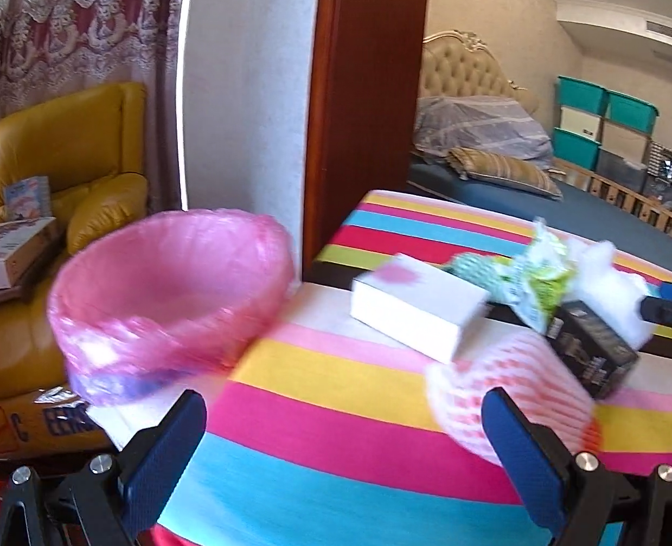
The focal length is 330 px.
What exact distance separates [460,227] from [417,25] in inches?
22.33

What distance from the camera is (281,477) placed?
148mm

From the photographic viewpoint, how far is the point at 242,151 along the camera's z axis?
1.325 metres

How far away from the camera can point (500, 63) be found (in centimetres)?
226.8

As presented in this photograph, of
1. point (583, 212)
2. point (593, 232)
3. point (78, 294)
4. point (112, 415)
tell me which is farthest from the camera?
point (583, 212)

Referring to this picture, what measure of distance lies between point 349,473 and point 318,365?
0.084 meters

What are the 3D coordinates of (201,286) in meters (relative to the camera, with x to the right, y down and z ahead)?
(-0.172, 0.015, 0.403)

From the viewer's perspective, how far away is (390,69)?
67.2 cm

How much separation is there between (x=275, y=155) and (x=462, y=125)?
1233 mm

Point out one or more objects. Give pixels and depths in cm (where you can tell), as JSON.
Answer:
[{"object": "striped table", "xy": [345, 464], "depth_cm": 15.7}, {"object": "black box", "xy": [592, 349], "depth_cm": 19.4}, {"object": "pink bag", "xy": [166, 289], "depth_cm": 39.0}, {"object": "pink foam net", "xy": [535, 381]}, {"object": "white box", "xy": [416, 306], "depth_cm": 22.7}, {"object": "yellow armchair", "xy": [46, 171]}]

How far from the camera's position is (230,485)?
0.461ft

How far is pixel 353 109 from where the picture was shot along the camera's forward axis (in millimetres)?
682

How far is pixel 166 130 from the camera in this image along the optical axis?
52.56 inches

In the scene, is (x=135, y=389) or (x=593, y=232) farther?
(x=593, y=232)

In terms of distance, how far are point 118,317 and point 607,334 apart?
0.492m

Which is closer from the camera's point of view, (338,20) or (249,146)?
(338,20)

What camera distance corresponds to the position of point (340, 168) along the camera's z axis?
0.741 m

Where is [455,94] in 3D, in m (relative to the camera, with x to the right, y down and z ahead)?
(0.850, -1.310, 2.067)
